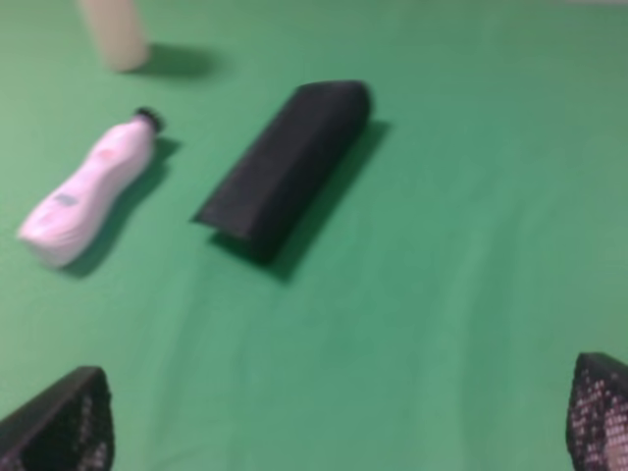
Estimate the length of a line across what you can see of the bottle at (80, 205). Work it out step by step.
True span ≈ 14.8 cm
Edge pixels: (36, 253), (160, 121)
Apparent span = √((160 - 36)² + (253 - 121)²) = 181 px
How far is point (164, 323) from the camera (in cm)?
41.0
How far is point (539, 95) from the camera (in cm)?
53.1
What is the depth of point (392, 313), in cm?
40.5
